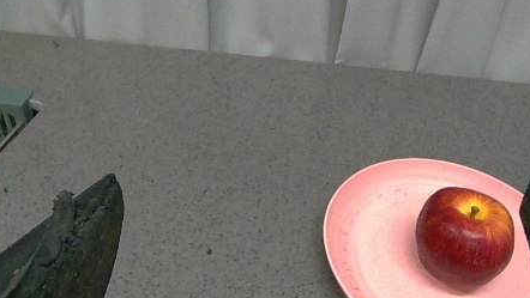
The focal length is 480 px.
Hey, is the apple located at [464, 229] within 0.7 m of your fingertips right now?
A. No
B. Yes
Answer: B. Yes
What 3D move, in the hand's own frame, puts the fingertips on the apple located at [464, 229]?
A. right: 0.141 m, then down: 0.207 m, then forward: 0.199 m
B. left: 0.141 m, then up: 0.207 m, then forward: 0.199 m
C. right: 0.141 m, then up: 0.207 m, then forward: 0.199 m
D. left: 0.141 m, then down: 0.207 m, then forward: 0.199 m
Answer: A. right: 0.141 m, then down: 0.207 m, then forward: 0.199 m
